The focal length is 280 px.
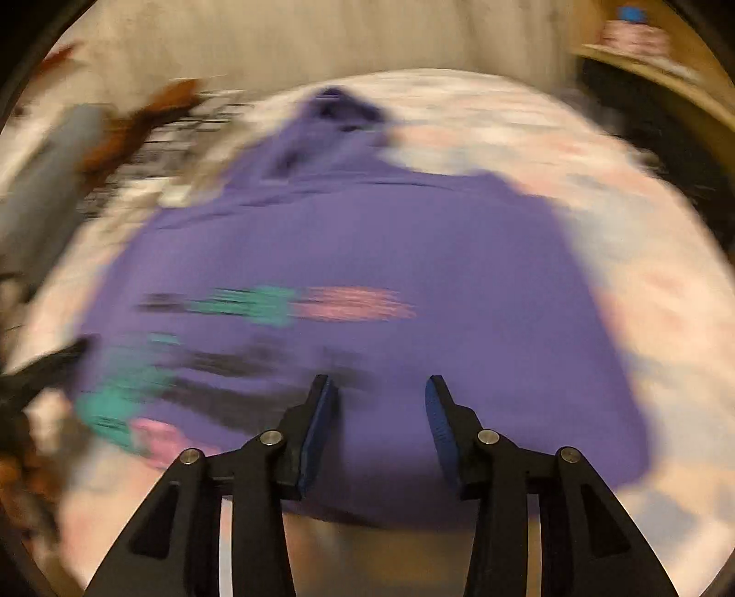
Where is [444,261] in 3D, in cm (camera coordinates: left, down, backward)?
(-5.3, -3.5, -19.4)

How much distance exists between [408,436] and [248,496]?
3.57 inches

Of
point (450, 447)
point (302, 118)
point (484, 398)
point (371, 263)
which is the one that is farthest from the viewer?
point (302, 118)

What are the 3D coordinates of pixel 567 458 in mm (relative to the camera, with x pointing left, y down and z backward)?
(-60, 46, -61)

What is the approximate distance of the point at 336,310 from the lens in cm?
18.0

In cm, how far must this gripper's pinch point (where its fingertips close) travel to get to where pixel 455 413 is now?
4.5

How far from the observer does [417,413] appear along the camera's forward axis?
136mm

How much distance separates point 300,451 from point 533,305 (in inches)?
6.59

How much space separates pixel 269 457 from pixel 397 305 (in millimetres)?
125

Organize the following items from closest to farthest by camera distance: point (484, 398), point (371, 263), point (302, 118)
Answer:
1. point (484, 398)
2. point (371, 263)
3. point (302, 118)

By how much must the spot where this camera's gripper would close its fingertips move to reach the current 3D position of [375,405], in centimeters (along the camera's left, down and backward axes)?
(-0.2, 1.3, -1.1)

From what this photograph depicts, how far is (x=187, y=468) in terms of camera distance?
0.199 ft

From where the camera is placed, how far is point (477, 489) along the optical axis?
65 millimetres

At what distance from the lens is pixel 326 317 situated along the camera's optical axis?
0.177 metres

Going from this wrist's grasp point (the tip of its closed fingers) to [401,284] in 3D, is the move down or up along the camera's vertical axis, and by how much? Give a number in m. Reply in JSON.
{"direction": "up", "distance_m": 0.053}

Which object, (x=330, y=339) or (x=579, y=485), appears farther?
(x=330, y=339)

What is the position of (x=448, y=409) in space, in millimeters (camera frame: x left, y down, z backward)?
(-29, 38, -99)

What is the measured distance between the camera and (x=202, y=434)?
5.26 inches

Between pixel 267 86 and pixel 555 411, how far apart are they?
5.555ft

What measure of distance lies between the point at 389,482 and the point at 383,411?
0.038m

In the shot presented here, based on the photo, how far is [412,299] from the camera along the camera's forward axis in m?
0.179

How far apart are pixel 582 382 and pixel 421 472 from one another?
0.111 m

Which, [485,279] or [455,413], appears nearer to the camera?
[455,413]

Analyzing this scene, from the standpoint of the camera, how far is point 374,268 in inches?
7.69

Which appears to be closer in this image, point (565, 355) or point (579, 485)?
point (579, 485)

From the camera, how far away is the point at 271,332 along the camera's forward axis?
0.175 m

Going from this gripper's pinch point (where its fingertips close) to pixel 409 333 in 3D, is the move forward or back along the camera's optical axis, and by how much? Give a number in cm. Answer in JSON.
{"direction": "forward", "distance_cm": 3.6}
